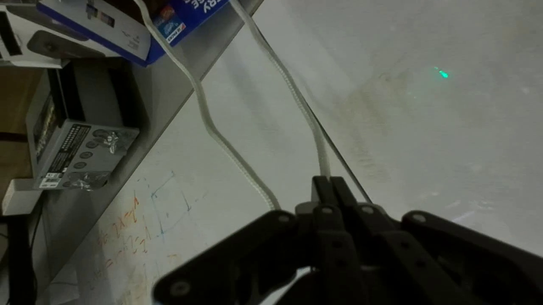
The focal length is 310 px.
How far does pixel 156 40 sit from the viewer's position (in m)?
0.500

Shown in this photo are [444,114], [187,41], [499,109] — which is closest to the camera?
[499,109]

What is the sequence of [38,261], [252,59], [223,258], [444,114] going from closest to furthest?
[223,258]
[444,114]
[252,59]
[38,261]

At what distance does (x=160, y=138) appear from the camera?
2.168 feet

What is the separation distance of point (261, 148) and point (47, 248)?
102.6cm

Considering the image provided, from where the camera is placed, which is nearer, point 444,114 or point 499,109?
point 499,109

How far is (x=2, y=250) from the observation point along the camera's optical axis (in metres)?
0.968

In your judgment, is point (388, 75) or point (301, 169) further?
point (301, 169)

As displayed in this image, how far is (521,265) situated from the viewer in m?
0.094

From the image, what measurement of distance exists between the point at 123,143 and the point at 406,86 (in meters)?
0.556

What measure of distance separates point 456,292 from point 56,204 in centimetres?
124.8

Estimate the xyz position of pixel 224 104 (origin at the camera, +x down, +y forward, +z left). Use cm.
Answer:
(-8.5, 53.8, 8.3)

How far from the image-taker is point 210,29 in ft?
1.873

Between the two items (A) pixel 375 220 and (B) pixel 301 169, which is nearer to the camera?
(A) pixel 375 220

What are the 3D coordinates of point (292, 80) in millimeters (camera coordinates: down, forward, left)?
(-106, 444, -28)

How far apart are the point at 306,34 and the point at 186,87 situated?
284mm

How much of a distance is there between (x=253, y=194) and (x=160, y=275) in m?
0.305

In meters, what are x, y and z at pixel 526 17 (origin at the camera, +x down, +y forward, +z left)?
(-0.124, 0.282, -0.230)

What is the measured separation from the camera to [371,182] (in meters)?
0.362

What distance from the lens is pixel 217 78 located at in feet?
1.820

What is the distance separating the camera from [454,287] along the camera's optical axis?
7.6cm

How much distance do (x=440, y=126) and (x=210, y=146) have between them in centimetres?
36.9

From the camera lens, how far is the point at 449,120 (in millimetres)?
316
